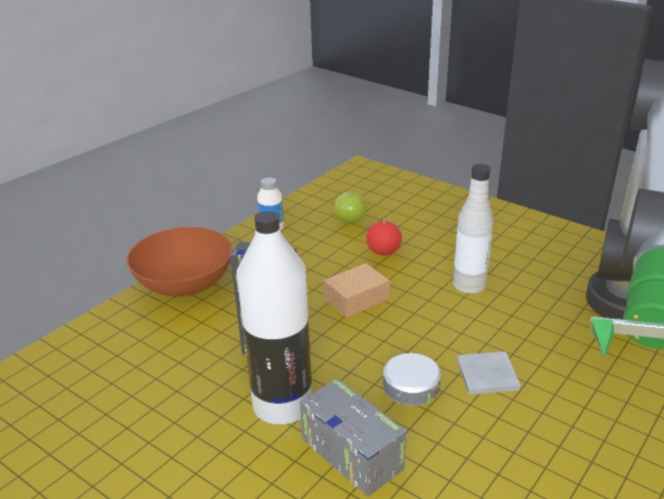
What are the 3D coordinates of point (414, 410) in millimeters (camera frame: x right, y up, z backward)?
(119, -233, -1025)

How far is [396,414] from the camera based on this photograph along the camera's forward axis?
101.9cm

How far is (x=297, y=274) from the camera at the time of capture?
903mm

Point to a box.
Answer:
[356, 290]

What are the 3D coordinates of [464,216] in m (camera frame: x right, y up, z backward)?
(0.224, 0.055, -1.202)

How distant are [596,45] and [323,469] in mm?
1757

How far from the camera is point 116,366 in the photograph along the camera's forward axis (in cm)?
112.6

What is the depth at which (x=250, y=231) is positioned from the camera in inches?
57.82

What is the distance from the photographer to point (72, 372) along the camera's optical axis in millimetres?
1118

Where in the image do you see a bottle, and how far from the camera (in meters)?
(275, 322), 0.914 meters

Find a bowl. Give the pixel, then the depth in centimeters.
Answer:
(180, 260), 135.9 centimeters

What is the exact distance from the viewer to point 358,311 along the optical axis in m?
1.22

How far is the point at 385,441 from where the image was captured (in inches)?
34.62

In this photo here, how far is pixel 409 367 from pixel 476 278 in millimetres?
272

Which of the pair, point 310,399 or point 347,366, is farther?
point 347,366

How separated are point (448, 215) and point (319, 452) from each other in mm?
700

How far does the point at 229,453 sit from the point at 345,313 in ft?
1.11

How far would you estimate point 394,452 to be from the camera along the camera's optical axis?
0.90 m
